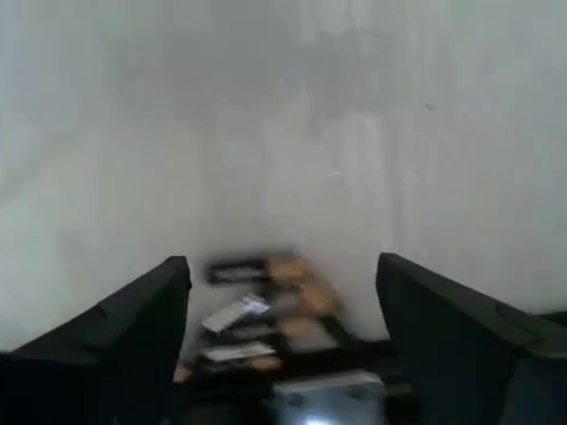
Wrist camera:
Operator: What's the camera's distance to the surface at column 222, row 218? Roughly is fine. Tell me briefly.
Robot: Approximately 169 mm.
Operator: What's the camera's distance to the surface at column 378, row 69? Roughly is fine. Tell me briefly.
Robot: Approximately 142 mm.
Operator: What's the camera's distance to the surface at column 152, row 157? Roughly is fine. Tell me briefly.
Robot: Approximately 151 mm.
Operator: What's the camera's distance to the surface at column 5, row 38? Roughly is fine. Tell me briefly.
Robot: Approximately 124 mm.
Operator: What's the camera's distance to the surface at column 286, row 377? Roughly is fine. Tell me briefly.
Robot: Approximately 206 mm.
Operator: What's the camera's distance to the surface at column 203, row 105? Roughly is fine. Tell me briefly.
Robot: Approximately 142 mm.
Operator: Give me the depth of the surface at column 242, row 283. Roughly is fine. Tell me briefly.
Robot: 184 mm, roughly.
